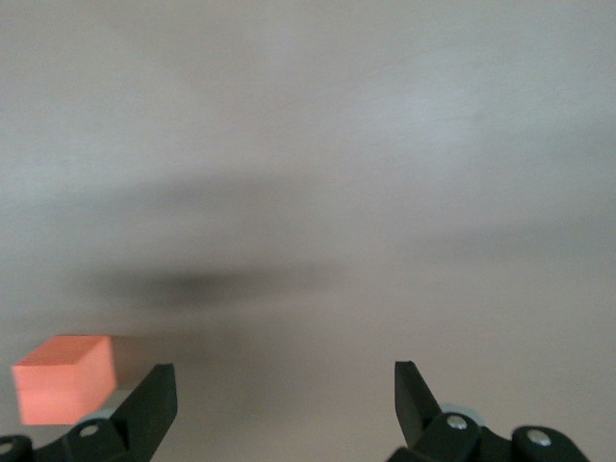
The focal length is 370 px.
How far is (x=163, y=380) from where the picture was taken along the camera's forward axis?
0.447 ft

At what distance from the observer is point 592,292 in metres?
0.382

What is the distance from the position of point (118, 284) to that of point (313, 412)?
0.253 meters

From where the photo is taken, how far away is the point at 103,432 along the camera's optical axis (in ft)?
0.336

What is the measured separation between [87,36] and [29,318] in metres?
0.289

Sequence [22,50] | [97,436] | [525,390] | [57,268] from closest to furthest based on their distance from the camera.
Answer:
[97,436], [22,50], [57,268], [525,390]

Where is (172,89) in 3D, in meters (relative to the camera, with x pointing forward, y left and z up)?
(0.349, 0.130, 0.134)

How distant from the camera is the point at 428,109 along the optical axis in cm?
35.0

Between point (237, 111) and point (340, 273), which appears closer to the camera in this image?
point (237, 111)

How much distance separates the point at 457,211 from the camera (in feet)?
1.212

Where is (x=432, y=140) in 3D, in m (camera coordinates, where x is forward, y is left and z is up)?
(0.355, -0.117, 0.089)

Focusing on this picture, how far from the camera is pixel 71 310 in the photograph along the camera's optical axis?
1.271ft

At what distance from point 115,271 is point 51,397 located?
0.408 ft

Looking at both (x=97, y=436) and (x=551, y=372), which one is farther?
(x=551, y=372)

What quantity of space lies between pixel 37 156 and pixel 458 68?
40.7cm

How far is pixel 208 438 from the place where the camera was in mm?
424

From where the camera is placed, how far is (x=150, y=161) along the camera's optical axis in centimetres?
36.3

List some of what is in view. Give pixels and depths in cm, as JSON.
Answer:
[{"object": "orange block", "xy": [64, 391], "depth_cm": 29.9}]
